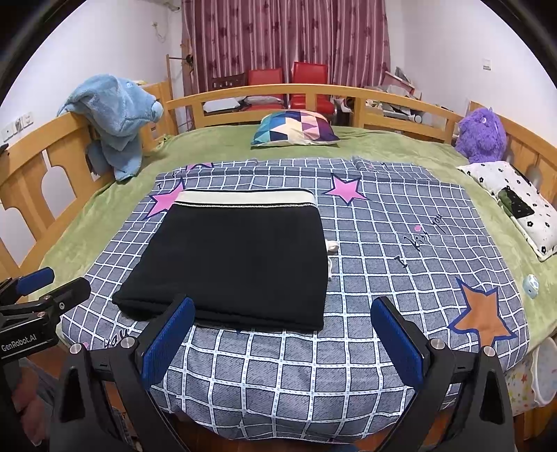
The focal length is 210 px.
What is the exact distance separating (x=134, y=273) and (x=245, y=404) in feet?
0.904

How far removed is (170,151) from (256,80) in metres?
1.556

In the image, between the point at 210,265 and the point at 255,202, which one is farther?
the point at 255,202

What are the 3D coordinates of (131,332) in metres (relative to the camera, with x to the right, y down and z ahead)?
(-0.237, 0.150, 0.252)

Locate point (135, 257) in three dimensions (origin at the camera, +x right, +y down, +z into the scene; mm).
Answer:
(-309, 42, 377)

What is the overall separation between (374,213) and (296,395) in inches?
16.12

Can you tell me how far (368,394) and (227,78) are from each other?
267.9 cm

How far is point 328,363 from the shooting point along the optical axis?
232 millimetres

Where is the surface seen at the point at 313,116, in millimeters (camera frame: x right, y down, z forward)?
(142, -560, 884)

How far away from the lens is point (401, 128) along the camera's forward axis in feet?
3.376

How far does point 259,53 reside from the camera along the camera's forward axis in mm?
1699

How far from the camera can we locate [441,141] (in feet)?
3.362

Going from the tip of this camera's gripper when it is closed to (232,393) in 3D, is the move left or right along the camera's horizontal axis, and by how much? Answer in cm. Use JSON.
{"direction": "left", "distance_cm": 6.2}

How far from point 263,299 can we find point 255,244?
98 mm

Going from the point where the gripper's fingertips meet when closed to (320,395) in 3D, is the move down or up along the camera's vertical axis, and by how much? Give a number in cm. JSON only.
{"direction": "down", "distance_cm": 15.0}

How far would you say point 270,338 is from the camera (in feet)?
0.856

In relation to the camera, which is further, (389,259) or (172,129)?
(172,129)

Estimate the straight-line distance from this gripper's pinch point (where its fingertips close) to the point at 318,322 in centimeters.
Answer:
16.1

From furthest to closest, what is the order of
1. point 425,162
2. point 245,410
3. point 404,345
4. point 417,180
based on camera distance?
point 425,162
point 417,180
point 245,410
point 404,345

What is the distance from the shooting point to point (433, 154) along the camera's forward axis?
0.866m

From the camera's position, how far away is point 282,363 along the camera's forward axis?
0.236 m

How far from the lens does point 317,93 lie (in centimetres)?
94.8

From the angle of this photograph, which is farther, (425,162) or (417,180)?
(425,162)

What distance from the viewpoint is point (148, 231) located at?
44.4cm

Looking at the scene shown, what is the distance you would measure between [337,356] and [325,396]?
0.056 metres

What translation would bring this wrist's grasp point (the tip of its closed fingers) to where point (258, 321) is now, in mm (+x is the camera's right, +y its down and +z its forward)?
(-32, 71, 131)

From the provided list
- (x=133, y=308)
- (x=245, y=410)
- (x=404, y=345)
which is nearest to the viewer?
(x=404, y=345)
